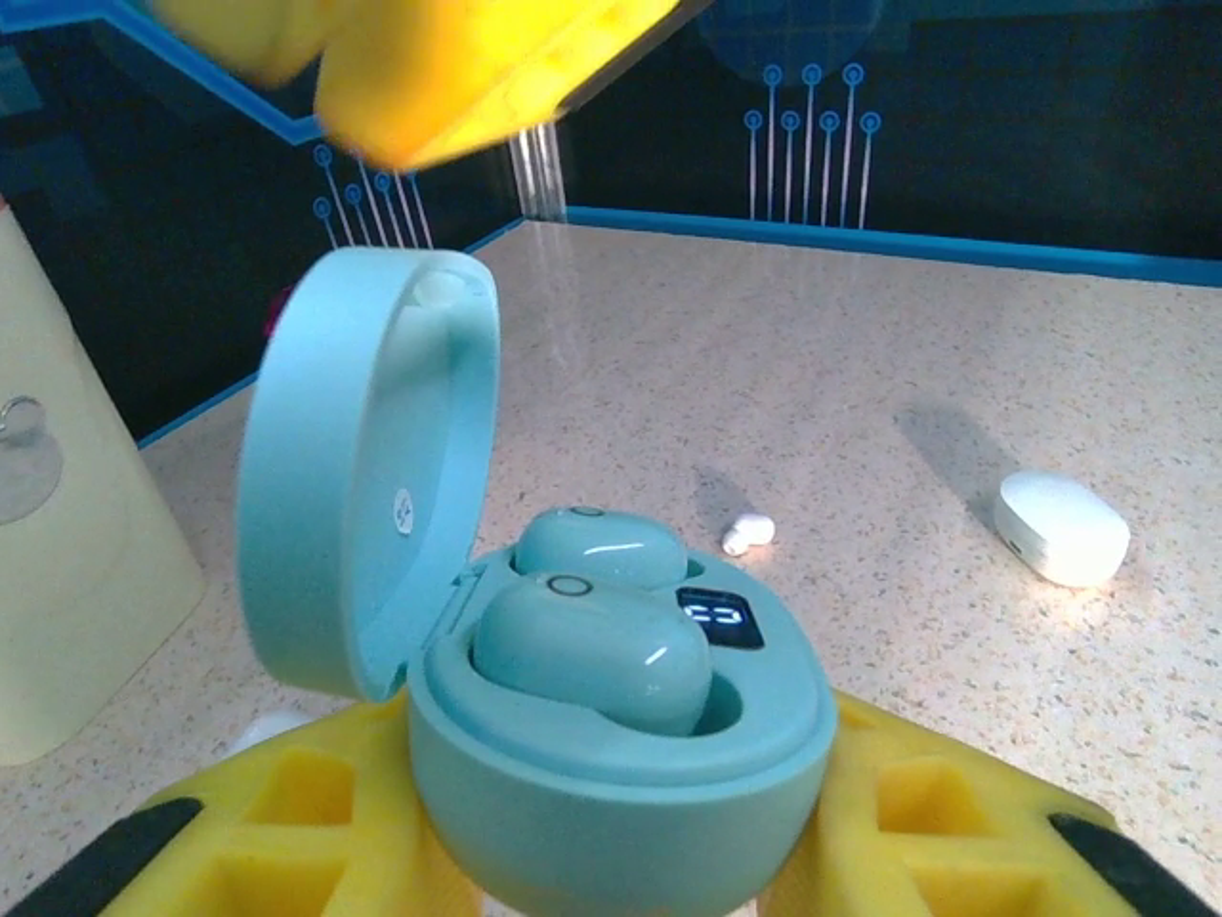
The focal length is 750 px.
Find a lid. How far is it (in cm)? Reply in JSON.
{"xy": [379, 342], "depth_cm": 5.1}
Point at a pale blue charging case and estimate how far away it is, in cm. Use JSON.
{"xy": [575, 812], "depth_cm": 5.2}
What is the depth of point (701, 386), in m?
0.494
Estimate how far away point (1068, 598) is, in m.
0.320
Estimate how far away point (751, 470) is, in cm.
41.6
